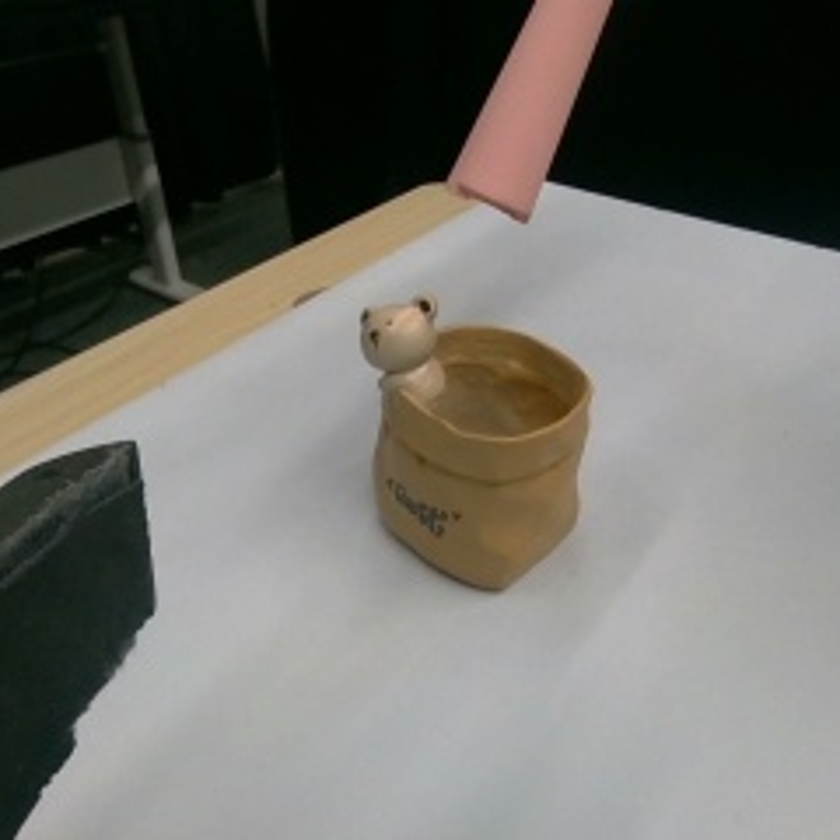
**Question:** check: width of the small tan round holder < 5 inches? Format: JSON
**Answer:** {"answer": true}

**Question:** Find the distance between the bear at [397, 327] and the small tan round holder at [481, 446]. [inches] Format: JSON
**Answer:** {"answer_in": 2.0}

